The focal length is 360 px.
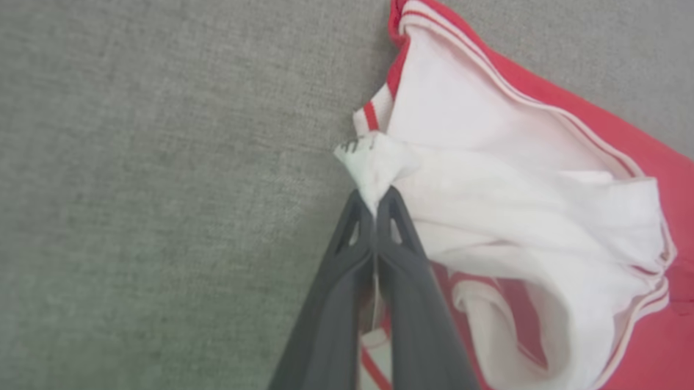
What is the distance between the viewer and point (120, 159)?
0.379 ft

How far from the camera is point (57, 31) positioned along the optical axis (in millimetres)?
115

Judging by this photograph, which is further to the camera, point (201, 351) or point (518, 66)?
point (518, 66)

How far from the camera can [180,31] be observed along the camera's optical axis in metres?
0.125

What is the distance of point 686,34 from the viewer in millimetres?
235

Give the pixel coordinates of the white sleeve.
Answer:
(512, 211)

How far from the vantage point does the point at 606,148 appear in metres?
0.169

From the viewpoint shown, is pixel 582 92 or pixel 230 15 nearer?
pixel 230 15

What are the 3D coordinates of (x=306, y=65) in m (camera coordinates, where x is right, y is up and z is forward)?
(-0.015, 0.049, 0.136)

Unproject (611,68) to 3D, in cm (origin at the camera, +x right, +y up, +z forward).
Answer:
(16.0, 7.6, 19.4)

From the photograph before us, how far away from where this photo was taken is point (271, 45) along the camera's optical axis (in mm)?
133

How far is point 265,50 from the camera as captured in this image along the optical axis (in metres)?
0.132

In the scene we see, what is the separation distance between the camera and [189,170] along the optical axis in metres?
0.121

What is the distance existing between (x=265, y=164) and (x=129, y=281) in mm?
52

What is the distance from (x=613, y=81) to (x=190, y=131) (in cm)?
22.7

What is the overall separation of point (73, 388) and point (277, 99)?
0.341 feet

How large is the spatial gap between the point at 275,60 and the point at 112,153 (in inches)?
2.35

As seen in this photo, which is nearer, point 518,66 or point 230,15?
point 230,15
